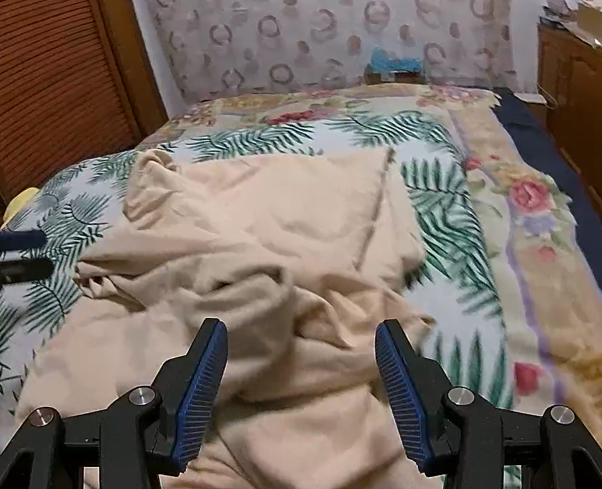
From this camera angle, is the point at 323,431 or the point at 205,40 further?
the point at 205,40

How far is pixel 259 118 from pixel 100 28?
0.760 meters

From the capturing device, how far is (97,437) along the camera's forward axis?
0.065m

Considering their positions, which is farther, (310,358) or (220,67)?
(220,67)

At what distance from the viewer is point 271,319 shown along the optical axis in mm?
154

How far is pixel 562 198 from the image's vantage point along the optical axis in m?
0.687

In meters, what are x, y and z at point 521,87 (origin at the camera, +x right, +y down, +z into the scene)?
(1.237, -0.881, 1.668)

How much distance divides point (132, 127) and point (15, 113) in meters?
0.591

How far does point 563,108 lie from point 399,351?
75.16 inches

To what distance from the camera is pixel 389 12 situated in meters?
1.652

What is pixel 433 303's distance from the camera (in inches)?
8.51

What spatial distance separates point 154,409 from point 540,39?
222.2cm

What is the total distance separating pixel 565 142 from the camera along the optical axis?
1413 mm

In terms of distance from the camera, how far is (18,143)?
846 millimetres

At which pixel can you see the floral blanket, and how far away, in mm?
[536,247], 591 mm

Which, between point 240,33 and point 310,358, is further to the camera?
point 240,33

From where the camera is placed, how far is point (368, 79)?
179.4cm

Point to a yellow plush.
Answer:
(18, 200)

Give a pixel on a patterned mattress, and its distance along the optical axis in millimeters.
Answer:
(458, 247), 249 millimeters

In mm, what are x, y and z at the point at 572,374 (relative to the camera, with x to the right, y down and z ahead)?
(379, 183, 389)
